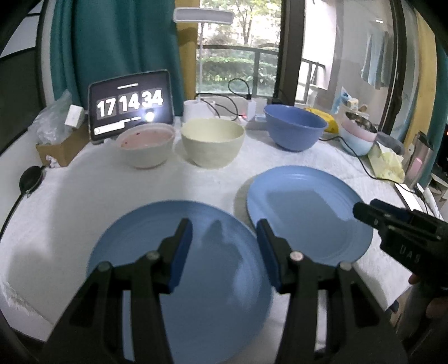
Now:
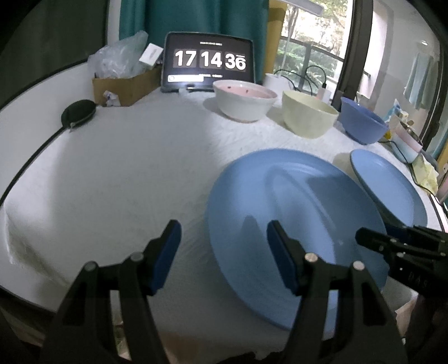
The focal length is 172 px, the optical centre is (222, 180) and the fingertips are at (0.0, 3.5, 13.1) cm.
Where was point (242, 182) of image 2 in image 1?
[123, 238]
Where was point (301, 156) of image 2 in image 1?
[175, 205]
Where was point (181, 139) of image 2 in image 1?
[92, 202]
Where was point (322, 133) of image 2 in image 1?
[230, 159]
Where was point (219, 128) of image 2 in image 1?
[122, 184]
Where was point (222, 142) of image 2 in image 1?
[118, 201]
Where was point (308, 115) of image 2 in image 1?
[202, 150]
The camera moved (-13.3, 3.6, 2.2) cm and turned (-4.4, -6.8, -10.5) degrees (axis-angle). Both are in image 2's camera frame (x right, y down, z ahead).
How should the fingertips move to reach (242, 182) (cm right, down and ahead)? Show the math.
Same point in image 1: (123, 238)
Lens distortion: too large to triangulate
Depth by eye ~ 16.5 cm
Right of the camera = (x - centre x) * depth / focal length = (242 - 222) * 16.5 / 172 = 1.9 cm
Down from the camera = (y - centre y) * depth / focal length = (182 - 180) * 16.5 / 172 = 0.2 cm
From the fingertips = (right, down, depth) - fingertips = (1.9, 0.2, 16.5) - (0.0, 3.5, 13.1) = (1.9, -3.3, 3.4) cm
Between the fingers? no
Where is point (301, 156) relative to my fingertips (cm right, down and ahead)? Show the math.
Same point in image 1: (175, 205)
Lens distortion: too large to triangulate
Depth by eye ~ 19.2 cm
Right of the camera ~ 9.7 cm
Down from the camera ~ -3.0 cm
From the fingertips = (right, down, depth) - fingertips = (9.7, -3.0, 19.2) - (0.0, 3.5, 13.1) = (9.7, -6.5, 6.1) cm
Between the fingers? no
